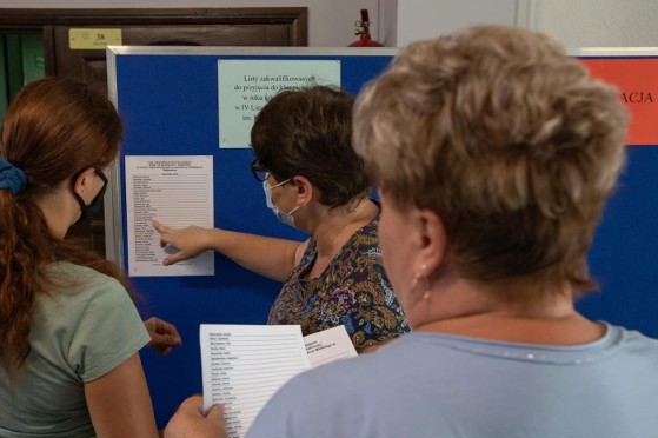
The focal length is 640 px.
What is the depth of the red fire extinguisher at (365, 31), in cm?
272.1
